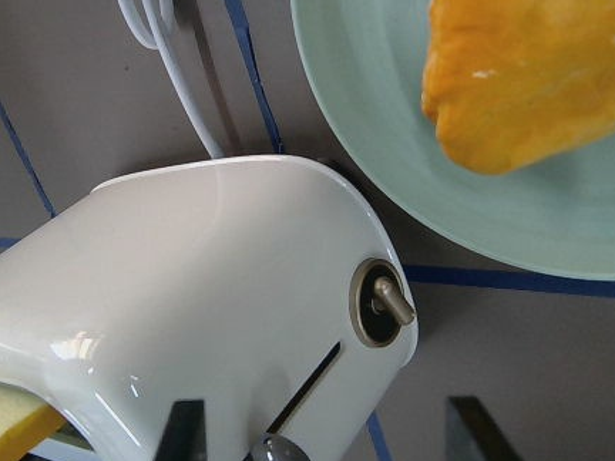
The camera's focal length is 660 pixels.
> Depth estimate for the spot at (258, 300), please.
approx. 0.249 meters
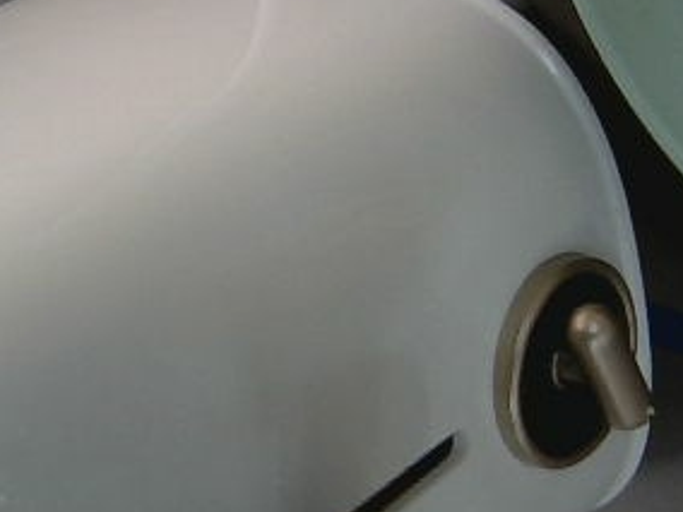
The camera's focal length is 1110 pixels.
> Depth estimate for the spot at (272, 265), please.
approx. 0.171 meters
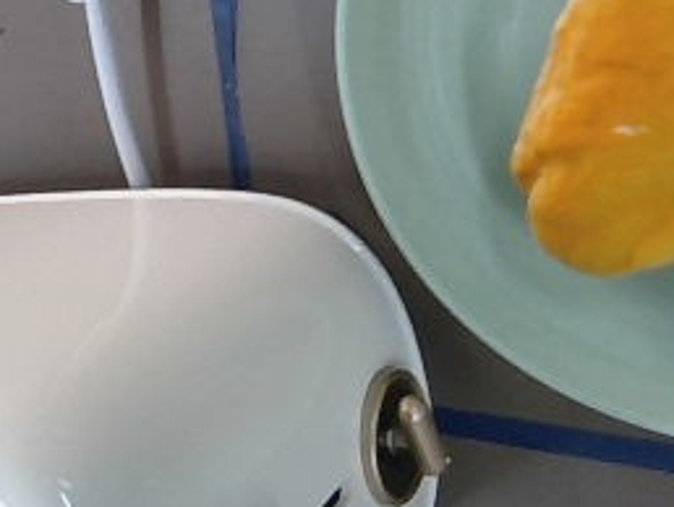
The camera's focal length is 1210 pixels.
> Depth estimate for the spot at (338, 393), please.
approx. 0.327 meters
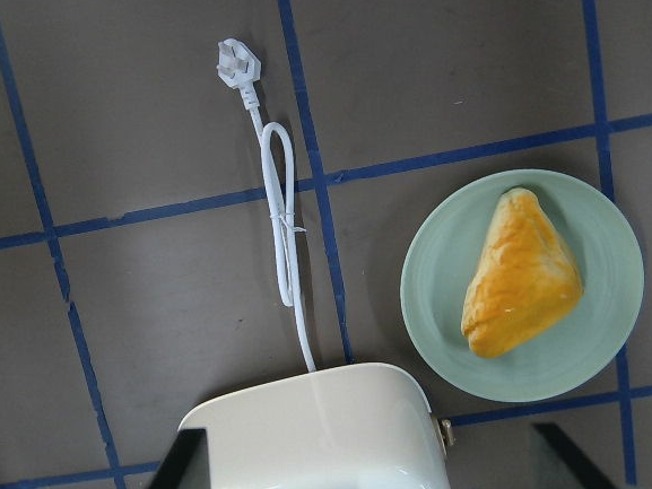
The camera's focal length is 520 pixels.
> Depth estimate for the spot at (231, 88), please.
approx. 0.436 meters
